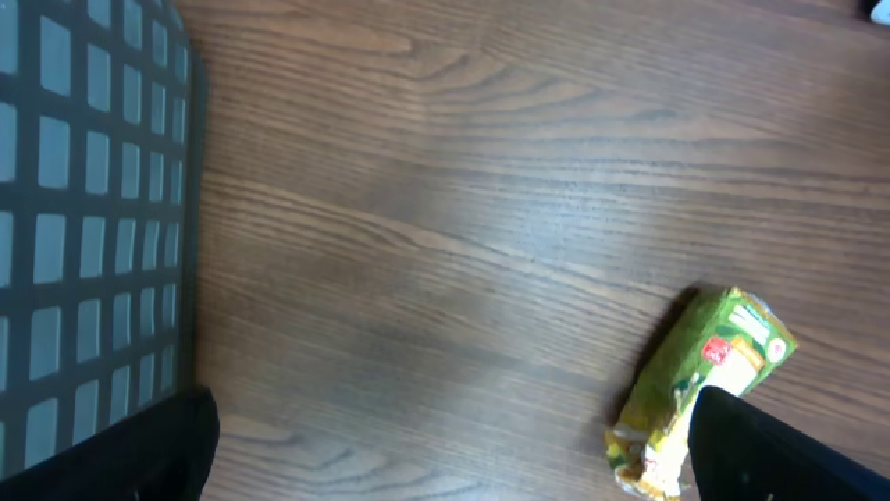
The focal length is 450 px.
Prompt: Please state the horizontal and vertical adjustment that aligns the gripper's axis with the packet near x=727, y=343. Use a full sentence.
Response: The sideways and vertical offset from the gripper's axis to the packet near x=727, y=343 is 16.6 cm right and 9.2 cm down.

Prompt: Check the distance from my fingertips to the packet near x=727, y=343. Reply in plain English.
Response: Straight-line range from the fingertips to the packet near x=727, y=343: 23.8 cm.

